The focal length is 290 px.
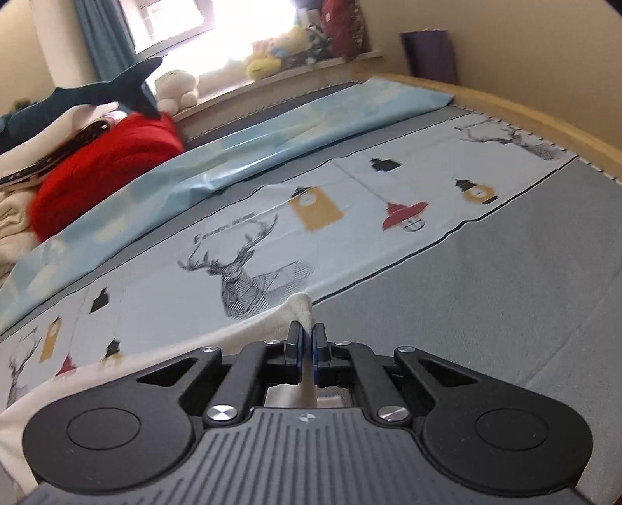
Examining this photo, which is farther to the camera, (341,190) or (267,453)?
(341,190)

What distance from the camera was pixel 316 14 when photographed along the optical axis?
1.25m

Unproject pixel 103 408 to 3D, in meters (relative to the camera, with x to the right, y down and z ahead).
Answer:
(-0.048, 0.035, 0.049)

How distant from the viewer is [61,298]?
527 mm

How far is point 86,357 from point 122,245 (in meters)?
0.32

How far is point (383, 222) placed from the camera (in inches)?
15.50

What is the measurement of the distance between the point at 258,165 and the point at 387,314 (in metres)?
0.48

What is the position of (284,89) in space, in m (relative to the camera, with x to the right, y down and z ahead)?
(-0.106, -0.772, 1.148)

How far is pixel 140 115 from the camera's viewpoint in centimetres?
79.2

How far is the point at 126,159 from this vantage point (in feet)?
2.17

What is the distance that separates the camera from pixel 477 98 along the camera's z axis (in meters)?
0.58

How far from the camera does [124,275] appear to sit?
50.3 cm

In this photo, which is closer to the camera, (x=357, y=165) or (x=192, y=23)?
(x=357, y=165)

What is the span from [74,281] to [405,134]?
88.5cm

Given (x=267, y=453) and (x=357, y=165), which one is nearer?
(x=267, y=453)

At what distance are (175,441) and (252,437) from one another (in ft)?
0.05

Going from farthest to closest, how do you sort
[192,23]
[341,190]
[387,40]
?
[192,23] > [387,40] > [341,190]

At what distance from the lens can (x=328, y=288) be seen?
13.20 inches

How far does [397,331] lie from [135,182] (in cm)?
76.5

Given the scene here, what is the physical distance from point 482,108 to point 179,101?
1.20 meters

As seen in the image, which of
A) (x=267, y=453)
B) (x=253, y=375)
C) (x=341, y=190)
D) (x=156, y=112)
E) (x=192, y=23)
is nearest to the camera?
(x=267, y=453)

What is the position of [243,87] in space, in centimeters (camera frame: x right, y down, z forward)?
(-28.2, -76.0, 109.3)

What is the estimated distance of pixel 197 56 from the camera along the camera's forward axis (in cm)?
157.3
